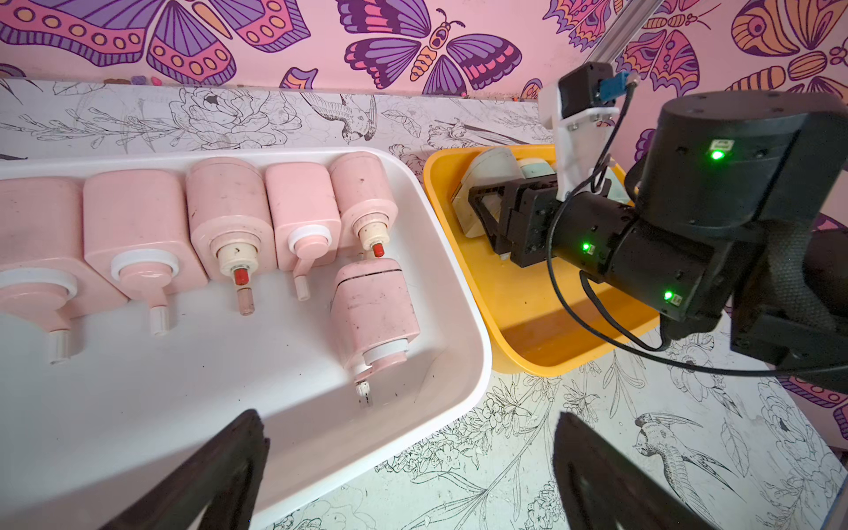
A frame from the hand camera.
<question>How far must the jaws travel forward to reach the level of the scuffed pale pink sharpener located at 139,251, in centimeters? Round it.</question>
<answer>About 11 cm.</answer>
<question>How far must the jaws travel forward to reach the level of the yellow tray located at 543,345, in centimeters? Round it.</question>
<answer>About 20 cm.</answer>
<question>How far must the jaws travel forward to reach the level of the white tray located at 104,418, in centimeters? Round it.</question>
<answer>About 7 cm.</answer>
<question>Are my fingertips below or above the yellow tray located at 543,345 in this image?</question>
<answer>Below.</answer>
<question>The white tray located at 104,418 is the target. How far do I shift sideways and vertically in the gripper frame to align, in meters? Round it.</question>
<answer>0.21 m left; 0.10 m down.</answer>
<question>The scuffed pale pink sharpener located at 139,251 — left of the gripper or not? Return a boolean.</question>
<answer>True</answer>
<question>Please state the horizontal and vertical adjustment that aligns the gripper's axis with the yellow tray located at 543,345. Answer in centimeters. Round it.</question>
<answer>15 cm right; 15 cm down.</answer>
